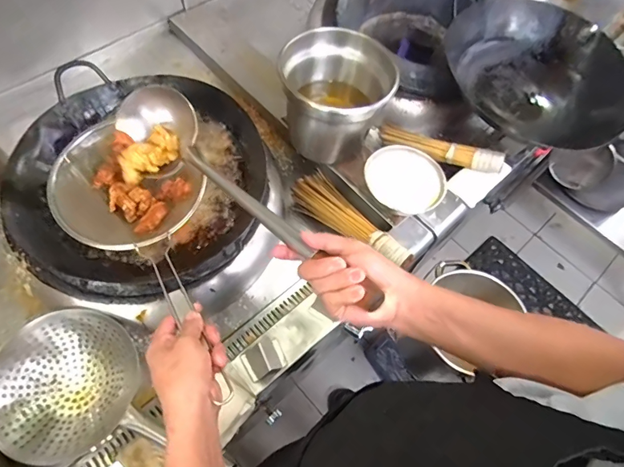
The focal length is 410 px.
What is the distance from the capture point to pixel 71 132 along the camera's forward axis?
29.93 inches

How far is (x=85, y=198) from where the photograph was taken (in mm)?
635

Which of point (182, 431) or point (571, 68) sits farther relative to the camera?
point (571, 68)

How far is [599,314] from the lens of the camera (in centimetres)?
157.1

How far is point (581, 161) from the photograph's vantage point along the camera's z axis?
1.302m

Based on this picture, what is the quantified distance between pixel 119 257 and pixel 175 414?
0.371 meters

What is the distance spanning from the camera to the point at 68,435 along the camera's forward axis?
0.656m

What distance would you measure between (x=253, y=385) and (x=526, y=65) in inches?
38.38

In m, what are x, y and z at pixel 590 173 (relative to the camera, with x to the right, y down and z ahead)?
(0.897, -0.194, 1.319)

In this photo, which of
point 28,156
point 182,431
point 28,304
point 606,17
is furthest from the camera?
point 606,17

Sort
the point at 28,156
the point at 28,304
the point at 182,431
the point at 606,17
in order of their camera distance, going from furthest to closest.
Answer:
the point at 606,17 → the point at 28,304 → the point at 28,156 → the point at 182,431

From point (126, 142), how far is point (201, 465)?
48.1cm

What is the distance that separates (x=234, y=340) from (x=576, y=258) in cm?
151.4

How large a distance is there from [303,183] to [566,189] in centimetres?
110.8

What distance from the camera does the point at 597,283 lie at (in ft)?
5.309

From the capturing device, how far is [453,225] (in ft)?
2.939

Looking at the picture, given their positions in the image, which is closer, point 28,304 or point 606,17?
point 28,304

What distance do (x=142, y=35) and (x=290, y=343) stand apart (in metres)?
0.930

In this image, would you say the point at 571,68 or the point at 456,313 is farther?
the point at 571,68

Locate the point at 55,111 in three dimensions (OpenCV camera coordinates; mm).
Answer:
(-466, -222, 742)

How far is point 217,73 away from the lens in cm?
105.9

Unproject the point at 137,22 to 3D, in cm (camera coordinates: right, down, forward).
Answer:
(-46.6, -56.5, 109.7)

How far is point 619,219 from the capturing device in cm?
149.4
